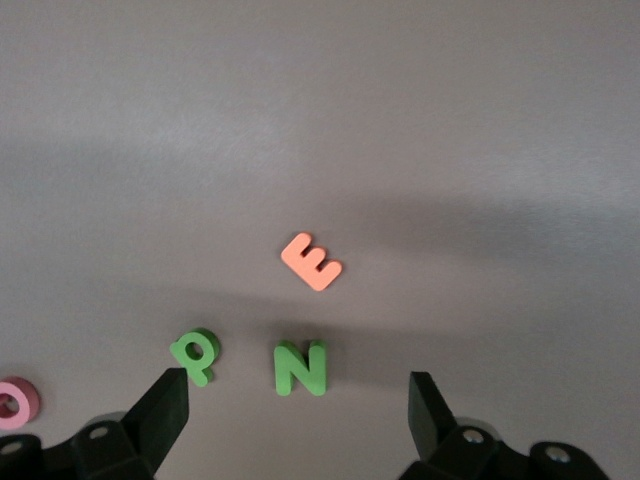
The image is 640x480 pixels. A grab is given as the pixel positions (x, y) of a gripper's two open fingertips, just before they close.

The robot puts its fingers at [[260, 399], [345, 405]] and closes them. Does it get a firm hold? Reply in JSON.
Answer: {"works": false, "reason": "slips"}

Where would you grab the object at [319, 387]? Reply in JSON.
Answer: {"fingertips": [[258, 365], [345, 365]]}

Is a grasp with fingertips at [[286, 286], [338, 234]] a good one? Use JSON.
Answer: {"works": true}

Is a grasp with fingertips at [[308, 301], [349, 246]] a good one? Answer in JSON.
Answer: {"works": true}

